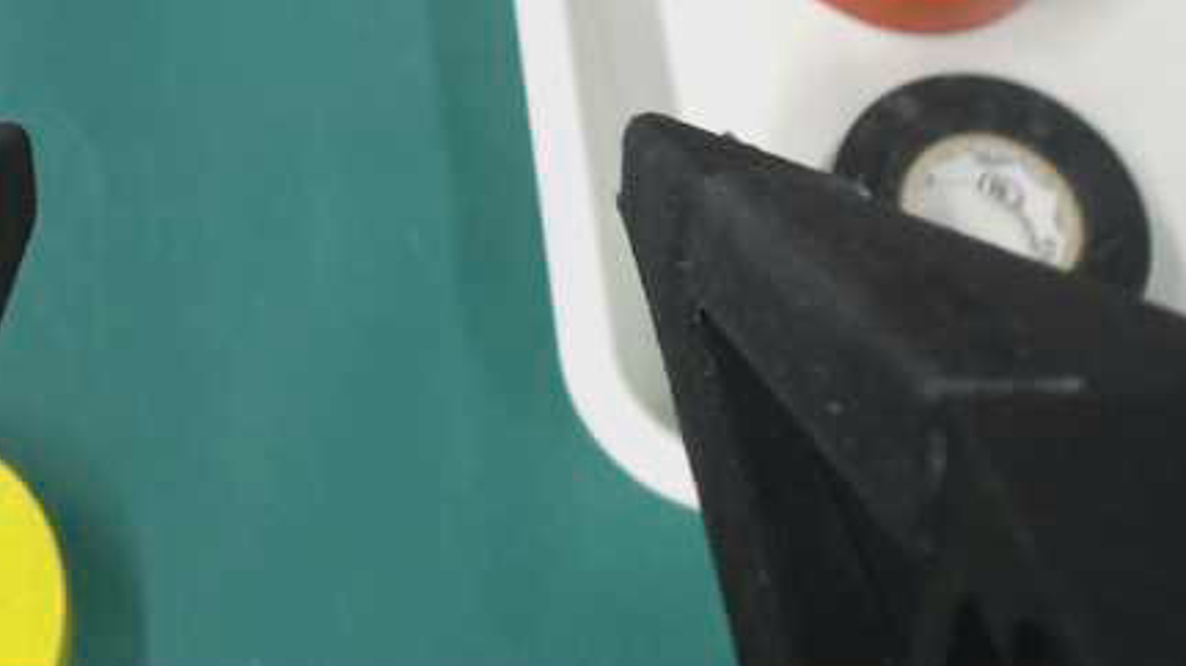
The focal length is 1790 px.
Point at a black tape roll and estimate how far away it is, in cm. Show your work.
Location: (978, 155)
Endpoints: (868, 112), (1146, 216)
Apparent size = √((1146 − 868)² + (216 − 112)²) = 297 px
Actual size ≈ 5.8 cm
Depth = focal length × actual size ÷ apparent size = 1790 × 5.8 ÷ 297 = 35.0 cm
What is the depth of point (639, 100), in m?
0.388
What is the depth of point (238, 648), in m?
0.333
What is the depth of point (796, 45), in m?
0.397
